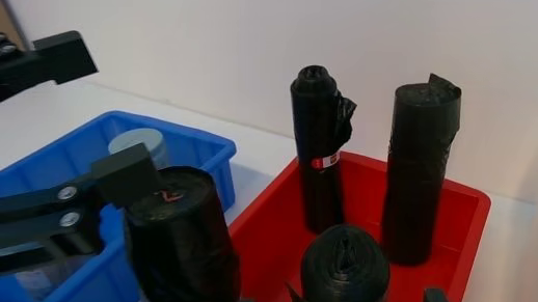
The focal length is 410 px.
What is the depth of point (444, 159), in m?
0.303
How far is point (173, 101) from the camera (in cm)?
61.4
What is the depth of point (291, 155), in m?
0.514
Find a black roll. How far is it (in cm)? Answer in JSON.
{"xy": [426, 115], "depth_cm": 27.8}
